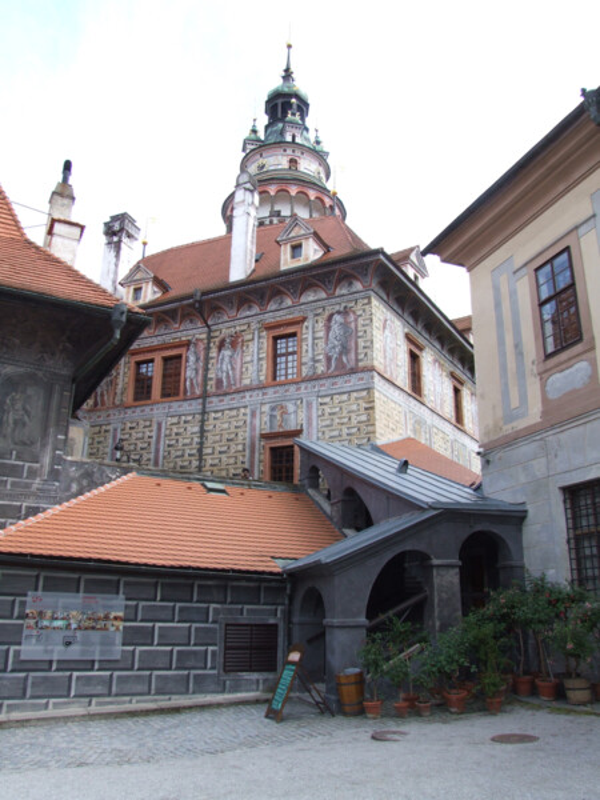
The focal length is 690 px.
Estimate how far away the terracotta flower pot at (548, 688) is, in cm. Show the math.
Edge pixels: (536, 689), (558, 689)
True size ≈ 26.9 cm
Size in pixels = 558 − 536 = 22 px
Distance from the camera = focal length × true size ÷ size in pixels = 690 × 26.9 ÷ 22 = 843.7 cm
